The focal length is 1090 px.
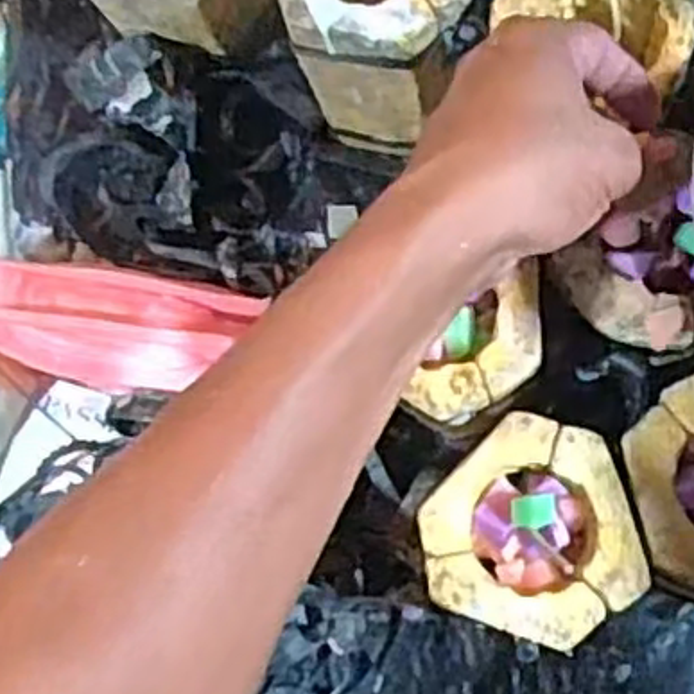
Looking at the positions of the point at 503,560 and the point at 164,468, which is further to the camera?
the point at 503,560

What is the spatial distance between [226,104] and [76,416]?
0.637 ft

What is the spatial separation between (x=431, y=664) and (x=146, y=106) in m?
0.34

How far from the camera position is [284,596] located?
354 mm

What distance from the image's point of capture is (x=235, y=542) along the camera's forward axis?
13.22 inches

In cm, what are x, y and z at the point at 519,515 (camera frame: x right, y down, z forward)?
(7.0, 6.9, 44.6)

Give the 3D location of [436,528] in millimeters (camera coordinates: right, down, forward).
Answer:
(37, 75, 454)

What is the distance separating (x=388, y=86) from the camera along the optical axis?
536mm

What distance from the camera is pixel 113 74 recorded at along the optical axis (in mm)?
589

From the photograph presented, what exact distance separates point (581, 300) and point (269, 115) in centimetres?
25.1

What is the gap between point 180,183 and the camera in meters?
0.60

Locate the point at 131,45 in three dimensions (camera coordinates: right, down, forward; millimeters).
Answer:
(-114, -161, 589)

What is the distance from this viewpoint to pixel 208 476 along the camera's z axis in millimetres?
337

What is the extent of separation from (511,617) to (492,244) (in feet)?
0.54

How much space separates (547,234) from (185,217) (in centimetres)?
28.1

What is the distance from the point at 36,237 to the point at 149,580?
0.35 m

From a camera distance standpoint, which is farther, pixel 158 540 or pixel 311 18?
pixel 311 18

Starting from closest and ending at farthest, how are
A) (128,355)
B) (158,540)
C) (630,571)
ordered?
(158,540)
(630,571)
(128,355)

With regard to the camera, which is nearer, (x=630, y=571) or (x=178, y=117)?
(x=630, y=571)

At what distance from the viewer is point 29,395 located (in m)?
0.60

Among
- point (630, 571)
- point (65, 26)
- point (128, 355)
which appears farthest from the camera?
point (65, 26)

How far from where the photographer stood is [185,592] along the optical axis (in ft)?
1.08

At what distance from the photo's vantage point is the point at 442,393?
455mm
